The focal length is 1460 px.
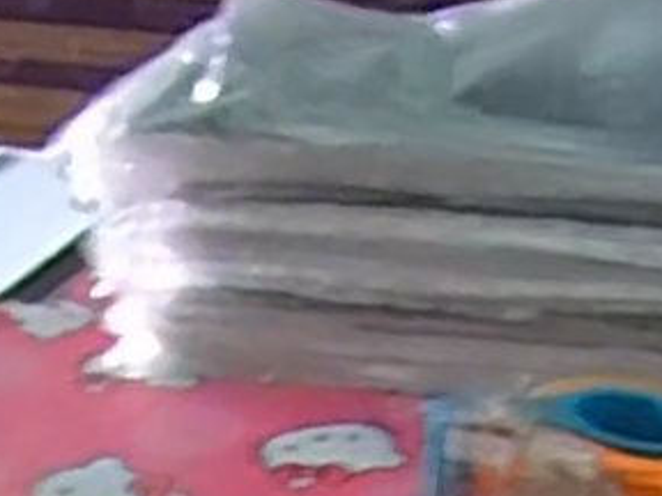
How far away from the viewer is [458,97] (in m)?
1.009

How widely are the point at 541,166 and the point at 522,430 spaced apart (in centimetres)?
22.0

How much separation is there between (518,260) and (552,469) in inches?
7.70

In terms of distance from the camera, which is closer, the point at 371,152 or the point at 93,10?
the point at 371,152

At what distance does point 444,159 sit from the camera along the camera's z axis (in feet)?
3.042

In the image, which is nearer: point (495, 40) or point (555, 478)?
point (555, 478)

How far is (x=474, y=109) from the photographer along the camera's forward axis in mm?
987

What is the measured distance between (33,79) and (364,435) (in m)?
1.295

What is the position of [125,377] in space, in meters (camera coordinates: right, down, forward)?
(-0.128, 0.081, 0.949)

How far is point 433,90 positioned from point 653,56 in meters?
0.199

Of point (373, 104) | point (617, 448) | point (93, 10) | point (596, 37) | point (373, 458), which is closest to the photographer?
point (617, 448)

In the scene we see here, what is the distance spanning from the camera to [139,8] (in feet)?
6.929

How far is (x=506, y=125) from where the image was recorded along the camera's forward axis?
3.156ft

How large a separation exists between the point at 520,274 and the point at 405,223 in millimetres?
78

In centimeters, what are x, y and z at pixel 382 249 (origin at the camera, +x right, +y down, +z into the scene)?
(3.2, 0.1, 91.4)

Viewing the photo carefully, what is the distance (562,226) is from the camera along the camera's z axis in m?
0.897

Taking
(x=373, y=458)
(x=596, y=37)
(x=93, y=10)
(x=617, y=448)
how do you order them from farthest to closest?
1. (x=93, y=10)
2. (x=596, y=37)
3. (x=373, y=458)
4. (x=617, y=448)

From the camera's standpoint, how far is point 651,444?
0.769 m

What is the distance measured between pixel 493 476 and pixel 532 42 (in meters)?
0.400

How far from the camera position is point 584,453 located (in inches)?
28.90

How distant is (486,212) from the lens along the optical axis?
0.908 meters

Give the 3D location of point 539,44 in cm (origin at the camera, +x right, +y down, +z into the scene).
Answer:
(15.0, -14.8, 104.7)

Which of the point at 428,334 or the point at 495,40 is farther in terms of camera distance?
the point at 495,40
